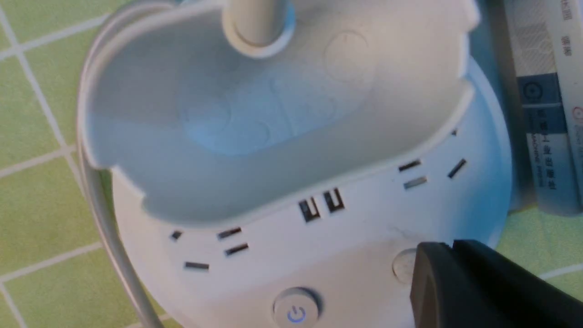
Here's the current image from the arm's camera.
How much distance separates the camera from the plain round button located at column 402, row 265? I'd say 14.2 centimeters.
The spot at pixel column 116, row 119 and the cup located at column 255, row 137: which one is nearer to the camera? I'd say the spot at pixel column 116, row 119.
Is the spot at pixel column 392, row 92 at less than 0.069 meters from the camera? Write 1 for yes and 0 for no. 0
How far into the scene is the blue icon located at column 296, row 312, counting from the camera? About 14.1 centimeters.
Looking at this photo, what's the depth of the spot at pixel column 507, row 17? The depth is 14.2 centimeters.
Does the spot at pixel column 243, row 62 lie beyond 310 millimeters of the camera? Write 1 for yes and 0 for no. 0
